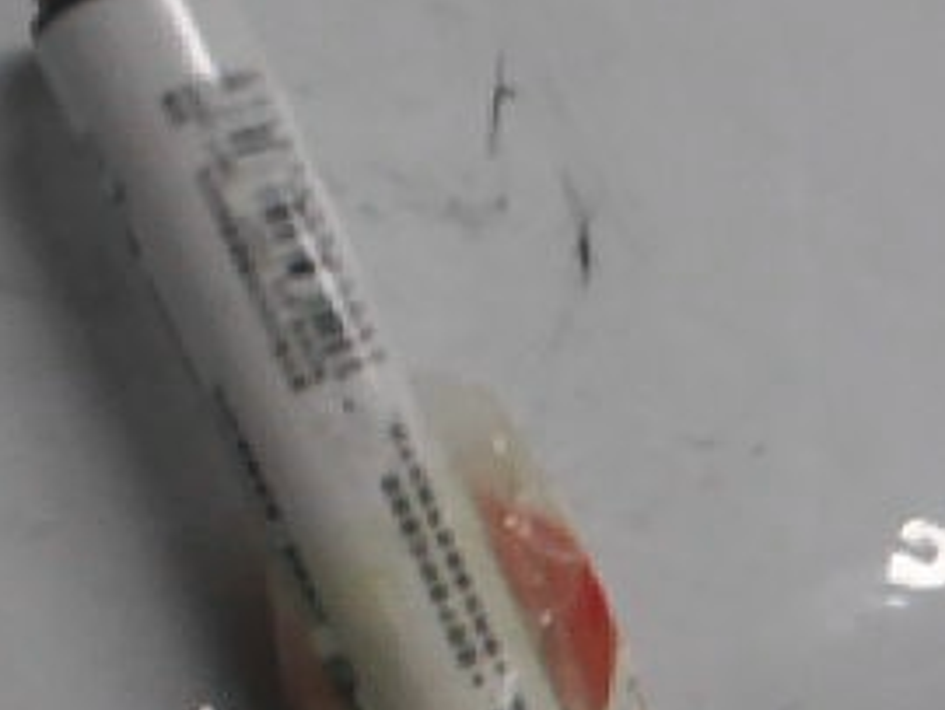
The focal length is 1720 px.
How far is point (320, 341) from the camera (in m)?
0.142
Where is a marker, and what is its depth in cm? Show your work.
Location: (148, 54)
Endpoints: (331, 674), (509, 592)
Apparent span = sqrt((509 - 331)**2 + (674 - 592)**2) = 196 px
True span ~ 1.7 cm
Depth = focal length * true span / apparent span = 1720 * 1.7 / 196 = 14.9 cm
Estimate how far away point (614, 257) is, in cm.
17.7
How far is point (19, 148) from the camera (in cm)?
15.0
